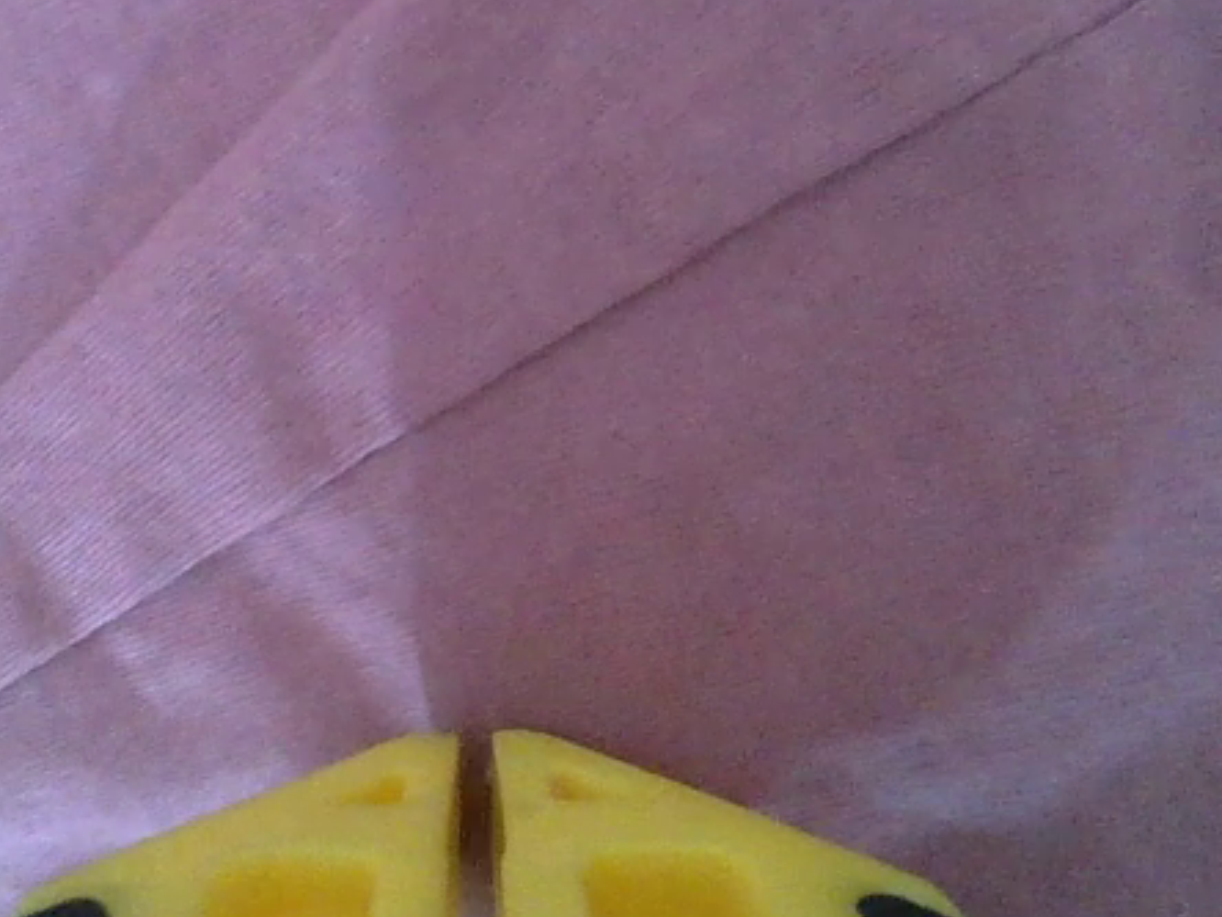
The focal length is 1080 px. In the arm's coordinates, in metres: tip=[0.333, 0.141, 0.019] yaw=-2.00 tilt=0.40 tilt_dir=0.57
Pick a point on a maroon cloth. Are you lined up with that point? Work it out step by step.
Maroon cloth: pixel (282, 249)
Where the gripper would land: (484, 770)
Gap right in the picture: about -0.018 m
Gap up in the picture: about 0.046 m
Picture right, in the arm's axes = (cos(yaw), sin(yaw)) = (cos(-2.00), sin(-2.00)) = (-0.416, -0.909)
Picture up, in the arm's axes = (-sin(yaw), cos(yaw)) = (0.909, -0.416)
Move = gap right * picture right + gap up * picture up = -0.018 * (-0.416, -0.909) + 0.046 * (0.909, -0.416) = (0.049, -0.003) m
Goal = tip + move = (0.333, 0.141) + (0.049, -0.003) = (0.382, 0.138) m
Length of the move = sqrt(0.049^2 + (-0.003)^2) = 0.049 m
Lined up (within 0.02 m)? 0.049 >= 0.02, so no
